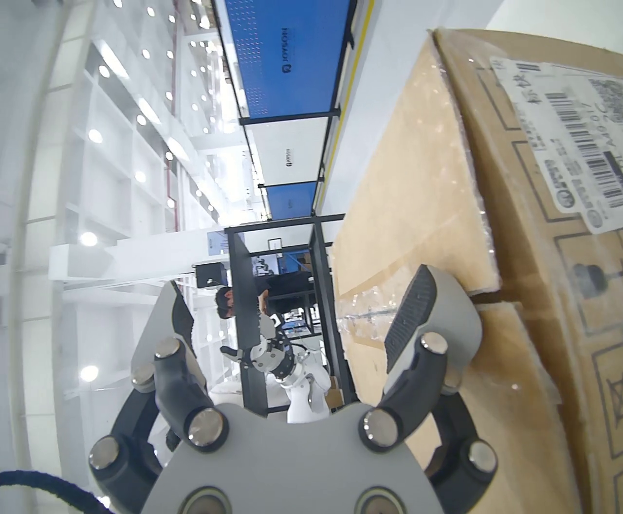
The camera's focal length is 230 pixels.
the box seen at (438, 205) camera range (inches):
4.2
nearer item, the spot at pixel (107, 393) vs the spot at pixel (474, 290):
spot at pixel (474, 290)
the spot at pixel (474, 389) depth (inches):
3.9
farther object (the spot at pixel (381, 173) | the spot at pixel (522, 225)):
spot at pixel (381, 173)
the spot at pixel (482, 109) camera distance (inches):
3.3
